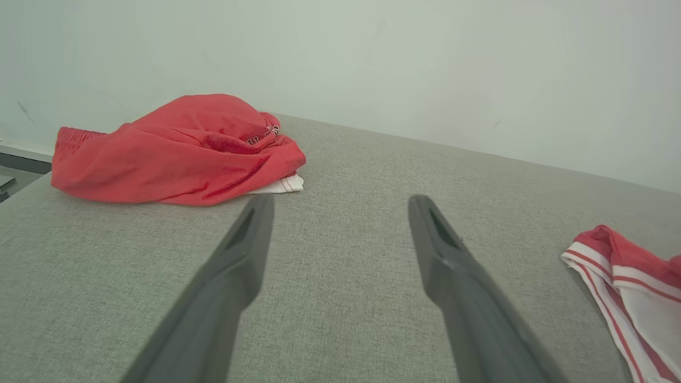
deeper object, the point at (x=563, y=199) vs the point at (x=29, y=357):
the point at (x=563, y=199)
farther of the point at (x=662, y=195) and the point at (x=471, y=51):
the point at (x=471, y=51)
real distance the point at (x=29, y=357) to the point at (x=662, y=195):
27.4 in
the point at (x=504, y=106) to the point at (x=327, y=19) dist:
14.6 in
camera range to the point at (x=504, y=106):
25.4 in
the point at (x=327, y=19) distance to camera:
23.4 in
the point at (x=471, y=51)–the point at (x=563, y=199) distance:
13.3 in
